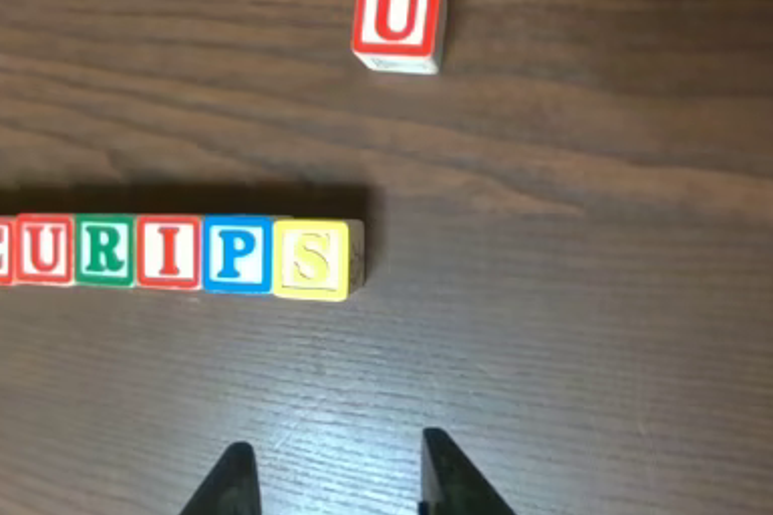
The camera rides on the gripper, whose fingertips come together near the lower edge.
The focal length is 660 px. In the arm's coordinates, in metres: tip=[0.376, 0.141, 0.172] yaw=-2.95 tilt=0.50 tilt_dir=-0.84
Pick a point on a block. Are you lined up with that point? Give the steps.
Block: pixel (399, 15)
Spot straight below the gripper: (440, 335)
Offset right in the picture ~ -0.011 m
Offset up in the picture ~ 0.120 m
Picture right, in the arm's axes = (cos(yaw), sin(yaw)) = (cos(-2.95), sin(-2.95)) = (-0.982, -0.190)
Picture up, in the arm's axes = (-sin(yaw), cos(yaw)) = (0.190, -0.982)
Move = offset right * picture right + offset up * picture up = -0.011 * (-0.982, -0.190) + 0.120 * (0.190, -0.982) = (0.034, -0.116) m
Target = tip + move = (0.376, 0.141) + (0.034, -0.116) = (0.410, 0.025) m
Distance to move = sqrt(0.034**2 + (-0.116)**2) = 0.121 m
Lined up (within 0.02 m)? 0.121 >= 0.02, so no
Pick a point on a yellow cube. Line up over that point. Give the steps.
Yellow cube: pixel (319, 264)
Spot straight below the gripper: (440, 335)
Offset right in the picture ~ -0.042 m
Offset up in the picture ~ 0.030 m
Picture right, in the arm's axes = (cos(yaw), sin(yaw)) = (cos(-2.95), sin(-2.95)) = (-0.982, -0.190)
Picture up, in the arm's axes = (-sin(yaw), cos(yaw)) = (0.190, -0.982)
Move = offset right * picture right + offset up * picture up = -0.042 * (-0.982, -0.190) + 0.030 * (0.190, -0.982) = (0.047, -0.021) m
Target = tip + move = (0.376, 0.141) + (0.047, -0.021) = (0.423, 0.120) m
Distance to move = sqrt(0.047**2 + (-0.021)**2) = 0.051 m
Lined up already (within 0.02 m)? 0.051 >= 0.02, so no
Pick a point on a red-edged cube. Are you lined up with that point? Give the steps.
Red-edged cube: pixel (168, 266)
Spot straight below the gripper: (440, 335)
Offset right in the picture ~ -0.107 m
Offset up in the picture ~ 0.028 m
Picture right, in the arm's axes = (cos(yaw), sin(yaw)) = (cos(-2.95), sin(-2.95)) = (-0.982, -0.190)
Picture up, in the arm's axes = (-sin(yaw), cos(yaw)) = (0.190, -0.982)
Move = offset right * picture right + offset up * picture up = -0.107 * (-0.982, -0.190) + 0.028 * (0.190, -0.982) = (0.110, -0.007) m
Target = tip + move = (0.376, 0.141) + (0.110, -0.007) = (0.486, 0.134) m
Distance to move = sqrt(0.110**2 + (-0.007)**2) = 0.110 m
Lined up (within 0.02 m)? 0.110 >= 0.02, so no
